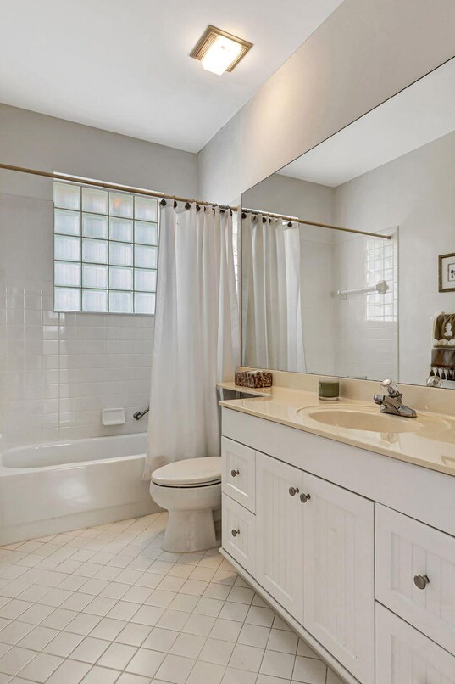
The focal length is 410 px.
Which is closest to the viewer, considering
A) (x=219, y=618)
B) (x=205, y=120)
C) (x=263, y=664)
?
(x=263, y=664)

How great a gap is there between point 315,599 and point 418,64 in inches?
72.9

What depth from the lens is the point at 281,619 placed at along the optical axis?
152cm

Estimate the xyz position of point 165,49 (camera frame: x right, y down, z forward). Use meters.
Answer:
(-0.32, -1.51, 2.14)

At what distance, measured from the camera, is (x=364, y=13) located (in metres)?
1.67

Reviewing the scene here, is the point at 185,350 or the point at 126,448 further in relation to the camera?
the point at 126,448

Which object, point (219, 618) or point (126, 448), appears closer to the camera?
point (219, 618)

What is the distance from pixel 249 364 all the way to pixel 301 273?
686mm

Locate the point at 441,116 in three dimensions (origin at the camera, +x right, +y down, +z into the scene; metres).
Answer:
(0.74, -0.78, 1.39)

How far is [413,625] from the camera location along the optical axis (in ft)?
2.98

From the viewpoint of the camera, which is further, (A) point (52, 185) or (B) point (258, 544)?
(A) point (52, 185)

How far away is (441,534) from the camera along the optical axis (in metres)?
0.85

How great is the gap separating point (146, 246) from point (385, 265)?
2086 mm

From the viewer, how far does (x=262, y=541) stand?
5.01 ft

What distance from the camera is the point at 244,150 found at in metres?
2.58

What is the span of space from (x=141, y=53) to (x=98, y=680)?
273 centimetres

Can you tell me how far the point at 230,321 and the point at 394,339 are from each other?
44.3 inches

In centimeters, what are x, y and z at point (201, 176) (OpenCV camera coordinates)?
(-20, -129, 323)

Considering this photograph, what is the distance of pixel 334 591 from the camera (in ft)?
3.78

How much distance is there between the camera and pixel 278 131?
2.23 metres

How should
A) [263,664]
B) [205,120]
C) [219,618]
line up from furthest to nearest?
[205,120]
[219,618]
[263,664]

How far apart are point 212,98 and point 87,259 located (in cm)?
136

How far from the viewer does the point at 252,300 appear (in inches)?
99.3
